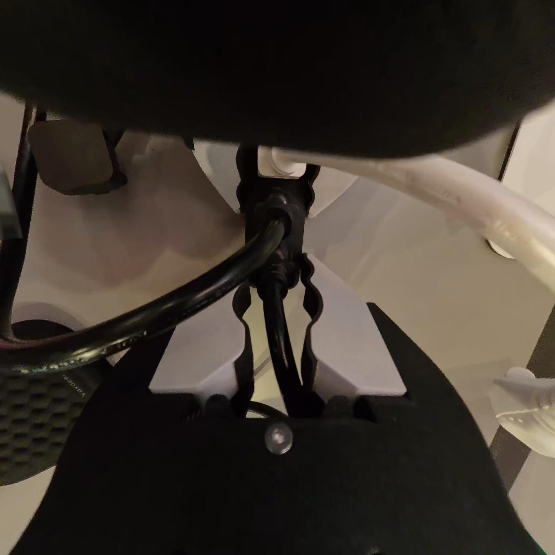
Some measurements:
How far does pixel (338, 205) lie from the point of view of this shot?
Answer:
Somewhere near 6.7 inches.
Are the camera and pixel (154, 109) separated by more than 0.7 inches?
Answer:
Yes
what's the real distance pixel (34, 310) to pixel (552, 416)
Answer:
Roughly 11.8 inches.
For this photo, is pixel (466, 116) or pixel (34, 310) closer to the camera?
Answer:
Pixel (466, 116) sits closer.
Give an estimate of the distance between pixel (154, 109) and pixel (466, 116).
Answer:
Somewhere around 1.4 inches.
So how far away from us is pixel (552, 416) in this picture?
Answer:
Close to 2.7 inches.
